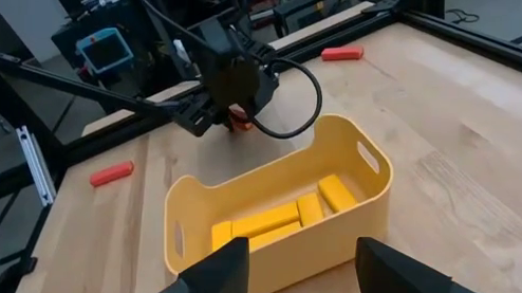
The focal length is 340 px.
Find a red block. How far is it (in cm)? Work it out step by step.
Position in the image: (346, 52)
Opposite edges: (321, 54), (363, 52)
Apparent size = sqrt((363 - 321)^2 + (54 - 52)^2) = 42 px
Physical size: about 7.9 cm
Distance from the camera = focal length * physical size / apparent size = 340 * 7.9 / 42 = 64.0 cm
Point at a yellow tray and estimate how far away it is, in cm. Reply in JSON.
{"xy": [342, 152], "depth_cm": 36.4}
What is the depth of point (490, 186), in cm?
32.0
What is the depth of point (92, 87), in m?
0.61
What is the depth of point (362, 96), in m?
0.51
